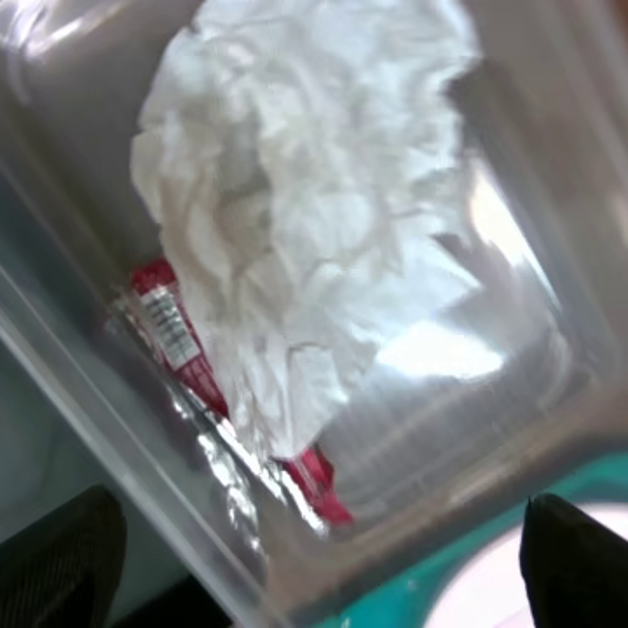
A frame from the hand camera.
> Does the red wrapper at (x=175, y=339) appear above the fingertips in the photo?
Yes.
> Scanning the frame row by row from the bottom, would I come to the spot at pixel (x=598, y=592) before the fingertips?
Yes.
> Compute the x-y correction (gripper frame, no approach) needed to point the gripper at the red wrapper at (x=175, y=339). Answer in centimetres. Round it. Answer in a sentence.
The alignment correction needed for the red wrapper at (x=175, y=339) in the end effector's frame is 6 cm left and 4 cm down.
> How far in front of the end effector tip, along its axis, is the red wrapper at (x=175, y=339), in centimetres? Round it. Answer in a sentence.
The approach-axis offset between the TCP and the red wrapper at (x=175, y=339) is 13 cm.
